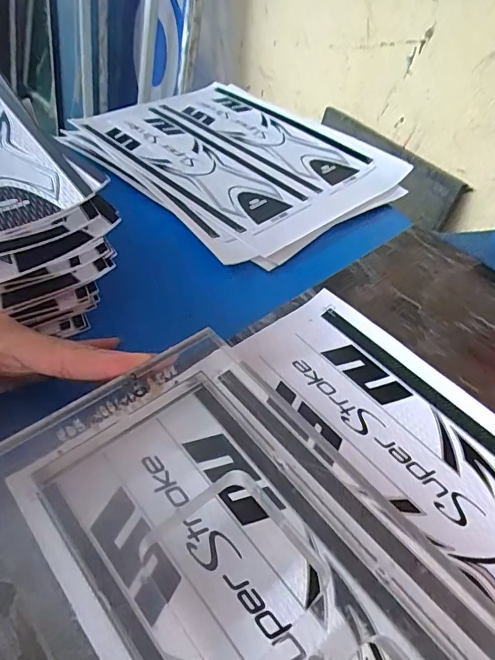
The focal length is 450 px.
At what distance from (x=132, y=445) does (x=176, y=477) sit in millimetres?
30

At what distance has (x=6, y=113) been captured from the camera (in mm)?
367

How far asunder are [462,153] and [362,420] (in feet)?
2.899

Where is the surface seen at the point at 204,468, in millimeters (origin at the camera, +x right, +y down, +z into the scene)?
(-22, 73, 239)

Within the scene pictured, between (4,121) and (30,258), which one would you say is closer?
(30,258)

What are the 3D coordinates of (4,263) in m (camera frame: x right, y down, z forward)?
(-0.151, -0.041, 0.283)

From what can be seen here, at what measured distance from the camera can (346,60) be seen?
1.158 meters

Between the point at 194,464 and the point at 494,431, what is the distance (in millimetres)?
175

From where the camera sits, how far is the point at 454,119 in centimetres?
95.3

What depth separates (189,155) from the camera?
1.696 feet

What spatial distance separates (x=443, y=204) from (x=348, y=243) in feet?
2.225

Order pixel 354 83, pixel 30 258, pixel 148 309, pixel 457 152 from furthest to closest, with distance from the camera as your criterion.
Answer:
pixel 354 83 > pixel 457 152 > pixel 148 309 > pixel 30 258

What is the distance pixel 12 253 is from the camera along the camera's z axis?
0.278 metres

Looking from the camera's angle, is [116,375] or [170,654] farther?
[116,375]

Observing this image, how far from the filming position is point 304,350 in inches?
12.08

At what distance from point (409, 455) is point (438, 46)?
3.320 ft

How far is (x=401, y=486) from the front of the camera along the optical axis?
0.817 feet

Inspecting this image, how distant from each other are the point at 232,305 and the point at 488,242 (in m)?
0.349

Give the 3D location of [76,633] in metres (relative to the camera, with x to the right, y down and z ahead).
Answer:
(-0.072, 0.128, 0.191)

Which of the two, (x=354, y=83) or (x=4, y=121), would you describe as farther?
(x=354, y=83)

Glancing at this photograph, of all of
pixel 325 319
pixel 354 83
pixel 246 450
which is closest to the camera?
pixel 246 450

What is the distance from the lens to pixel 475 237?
0.571m

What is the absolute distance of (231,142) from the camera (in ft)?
1.810
